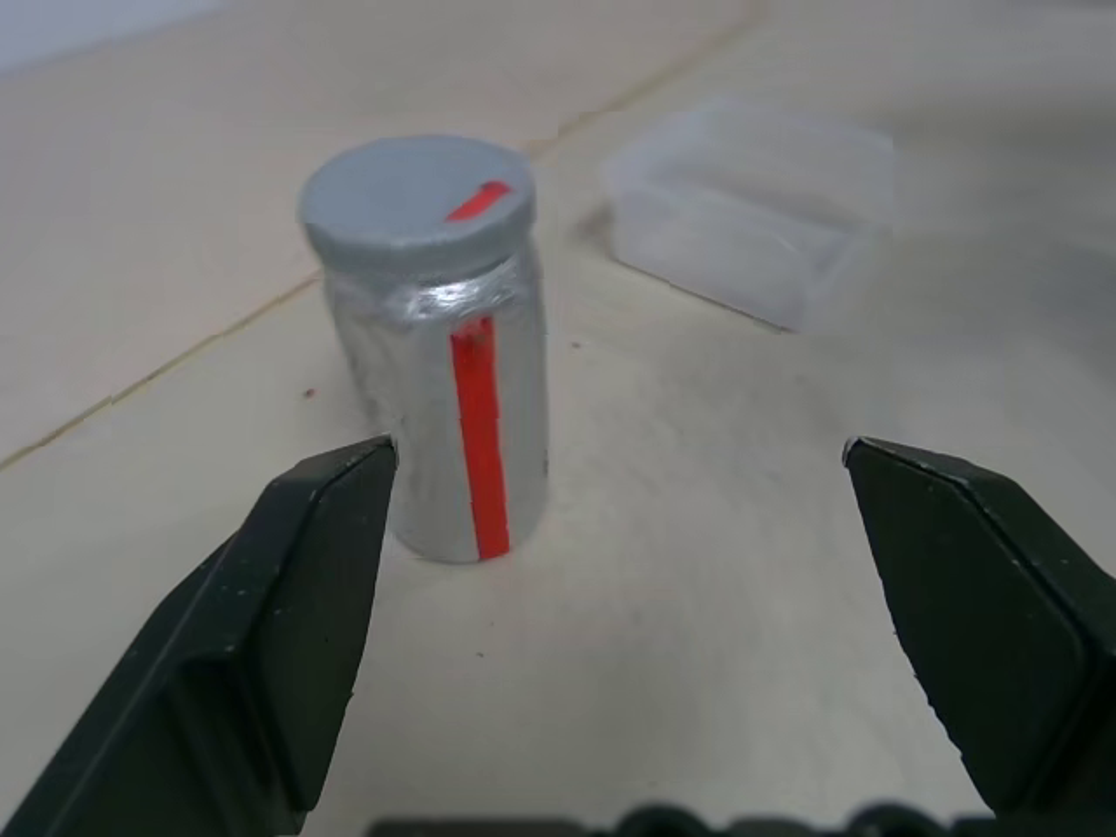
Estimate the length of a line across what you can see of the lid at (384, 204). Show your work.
True size ≈ 5.0 cm
Opposite edges: (300, 204), (534, 204)
Apparent size = 534 − 300 = 234 px
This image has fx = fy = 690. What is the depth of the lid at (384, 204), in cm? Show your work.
Depth = focal length × true size / apparent size = 690 × 5.0 / 234 = 14.7 cm
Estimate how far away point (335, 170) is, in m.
0.156
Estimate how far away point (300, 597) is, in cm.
6.8
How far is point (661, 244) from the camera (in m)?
0.316
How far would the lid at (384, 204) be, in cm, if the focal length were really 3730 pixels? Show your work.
Depth = focal length × true size / apparent size = 3730 × 5.0 / 234 = 79.7 cm
